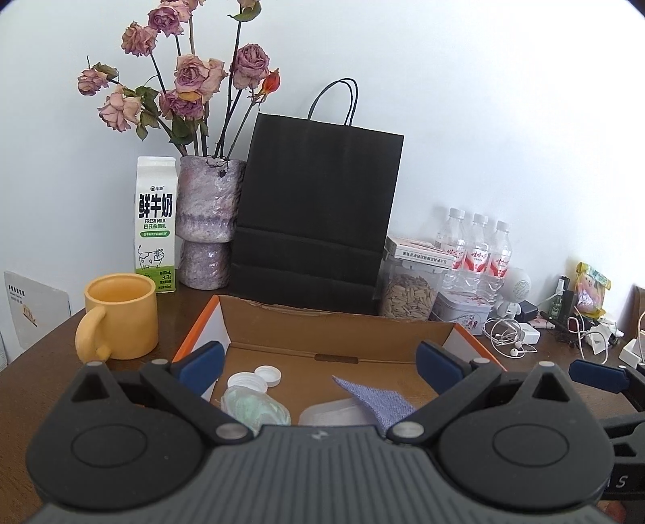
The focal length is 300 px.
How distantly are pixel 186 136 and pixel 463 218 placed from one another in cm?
56.2

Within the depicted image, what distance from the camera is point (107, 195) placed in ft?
1.90

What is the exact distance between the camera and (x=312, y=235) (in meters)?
0.50

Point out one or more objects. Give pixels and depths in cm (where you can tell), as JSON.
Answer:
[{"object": "clear lid", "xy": [335, 413]}, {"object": "yellow mug", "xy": [121, 323], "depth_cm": 27.6}, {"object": "cardboard box", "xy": [339, 323], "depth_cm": 37.3}, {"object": "greenish wad", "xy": [254, 407], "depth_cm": 20.6}]

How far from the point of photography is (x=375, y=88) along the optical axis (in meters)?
0.53

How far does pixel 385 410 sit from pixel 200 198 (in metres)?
0.42

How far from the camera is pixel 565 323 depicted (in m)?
0.59

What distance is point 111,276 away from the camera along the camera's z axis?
32.8 cm

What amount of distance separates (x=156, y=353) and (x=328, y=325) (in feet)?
0.73

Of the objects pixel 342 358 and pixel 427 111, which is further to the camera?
pixel 427 111

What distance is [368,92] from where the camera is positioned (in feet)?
1.75

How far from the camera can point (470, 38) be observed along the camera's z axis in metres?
0.48

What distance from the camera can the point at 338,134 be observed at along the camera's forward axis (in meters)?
0.47

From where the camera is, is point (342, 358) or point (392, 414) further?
point (342, 358)

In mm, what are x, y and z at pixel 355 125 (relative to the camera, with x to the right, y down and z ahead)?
(69, -288, 552)

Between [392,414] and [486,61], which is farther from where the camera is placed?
[486,61]

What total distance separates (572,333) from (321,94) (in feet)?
2.67

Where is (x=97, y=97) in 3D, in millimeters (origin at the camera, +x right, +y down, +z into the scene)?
(-563, -433, 507)
